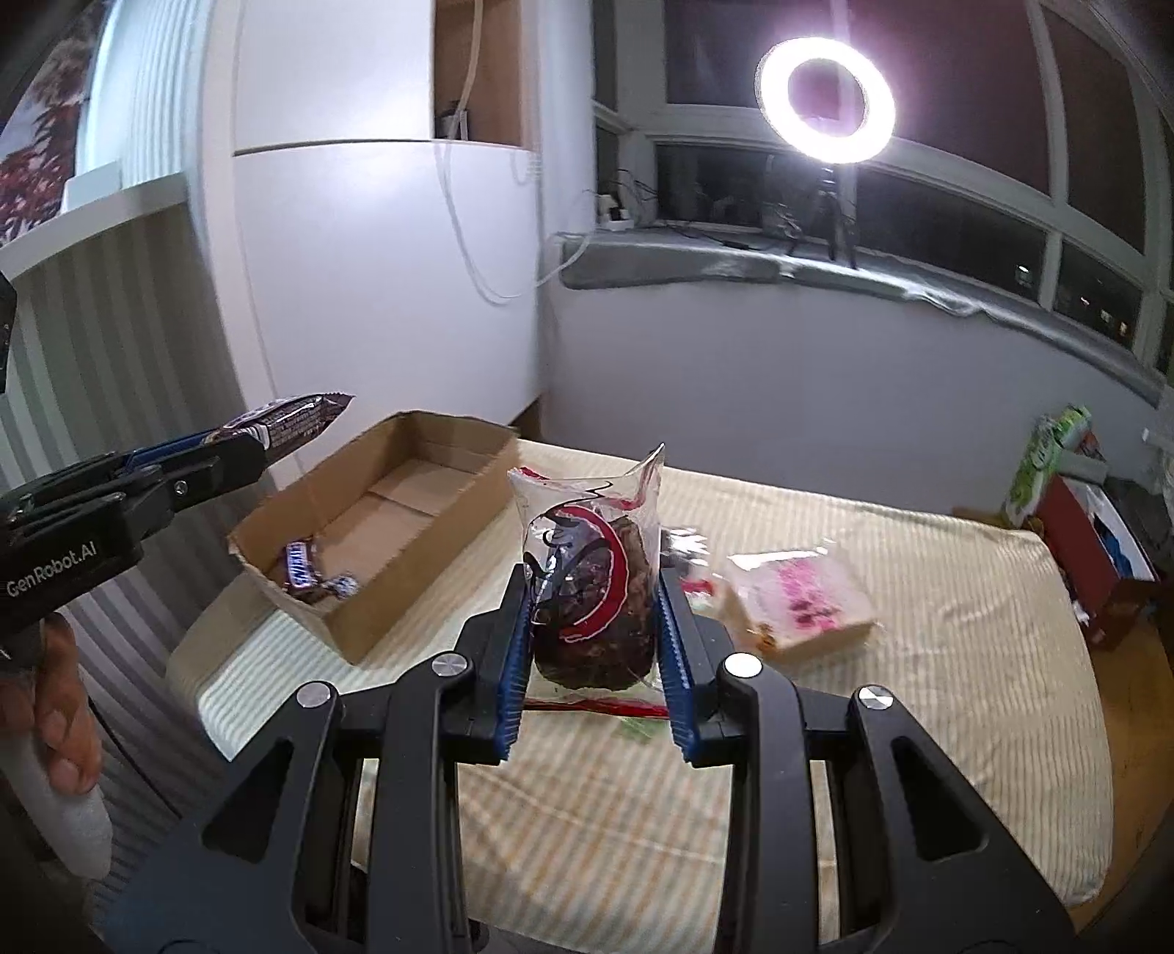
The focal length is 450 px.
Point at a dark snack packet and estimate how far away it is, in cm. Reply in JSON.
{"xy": [593, 534], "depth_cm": 11.0}
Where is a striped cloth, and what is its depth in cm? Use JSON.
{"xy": [593, 839], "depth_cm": 17.7}
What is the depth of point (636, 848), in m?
0.171
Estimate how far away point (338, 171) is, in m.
0.354
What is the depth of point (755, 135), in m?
1.076
